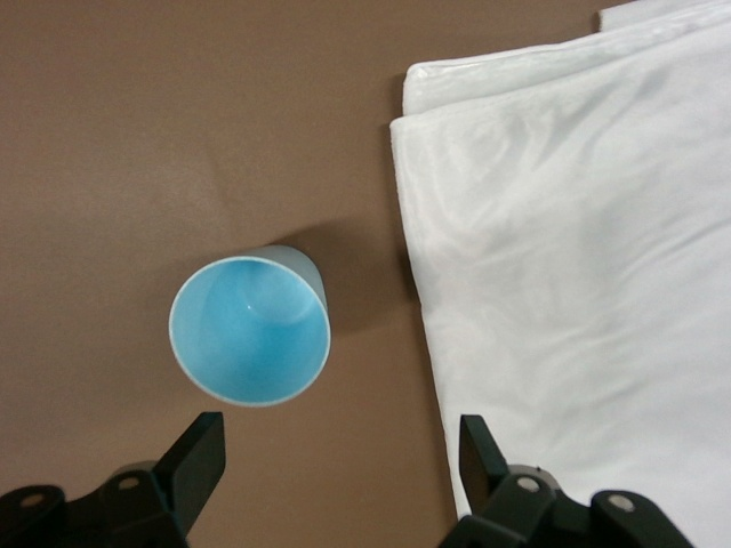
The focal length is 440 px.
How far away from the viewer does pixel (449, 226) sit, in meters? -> 0.273 m
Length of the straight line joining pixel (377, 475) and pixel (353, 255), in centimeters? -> 16.9 cm
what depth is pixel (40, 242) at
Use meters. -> 0.282 m
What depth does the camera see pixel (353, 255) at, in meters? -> 0.288 m
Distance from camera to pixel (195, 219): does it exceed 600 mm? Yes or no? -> No
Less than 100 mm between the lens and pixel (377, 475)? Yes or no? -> No
